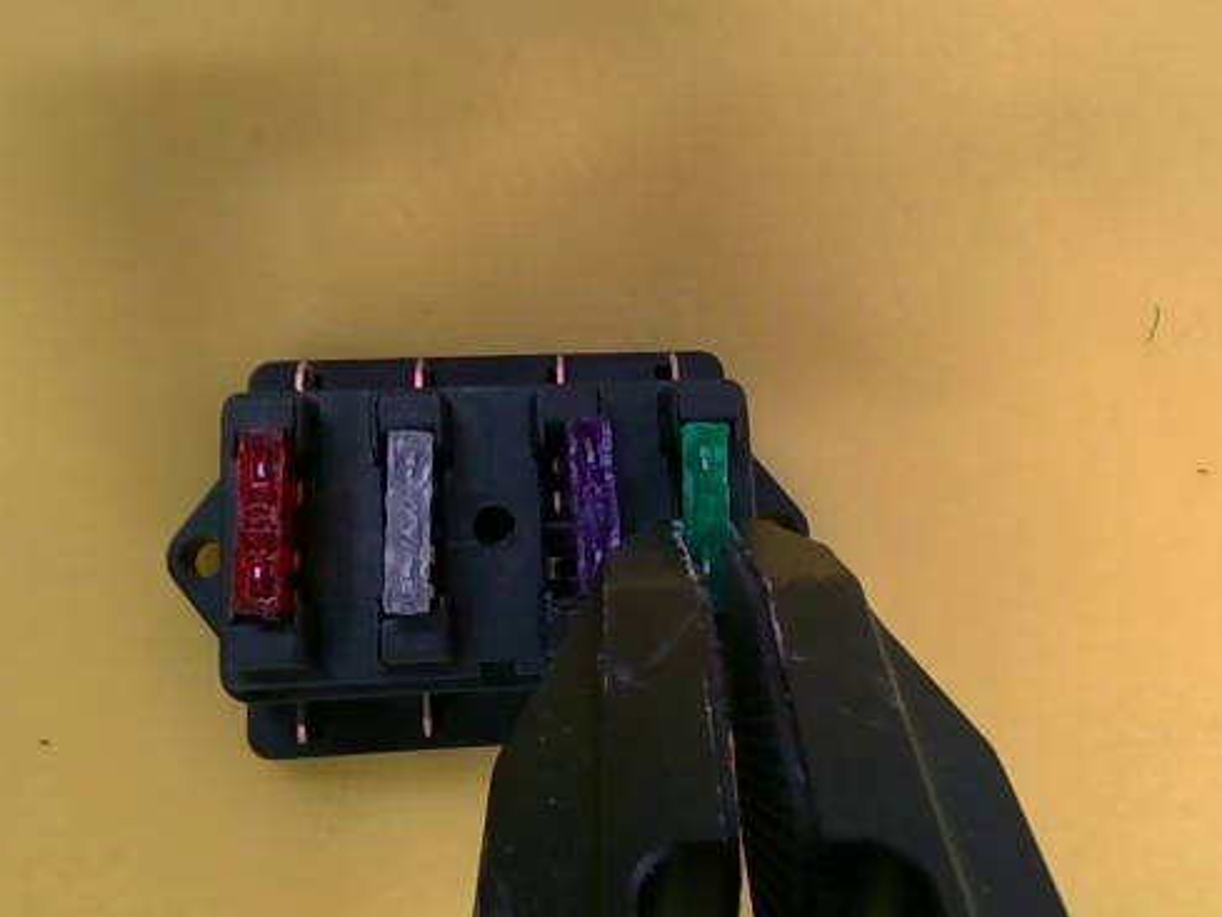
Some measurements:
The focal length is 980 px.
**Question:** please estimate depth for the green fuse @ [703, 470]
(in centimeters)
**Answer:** Around 11.1 centimeters

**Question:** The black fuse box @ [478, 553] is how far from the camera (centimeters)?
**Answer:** Around 11.7 centimeters

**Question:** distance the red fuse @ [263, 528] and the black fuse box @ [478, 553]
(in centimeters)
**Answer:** Around 2.5 centimeters

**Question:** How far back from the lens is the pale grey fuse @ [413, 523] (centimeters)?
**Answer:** Around 11.3 centimeters

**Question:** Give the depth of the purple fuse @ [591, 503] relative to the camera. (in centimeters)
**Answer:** Around 11.5 centimeters

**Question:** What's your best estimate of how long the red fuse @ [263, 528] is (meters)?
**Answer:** Around 0.022 meters

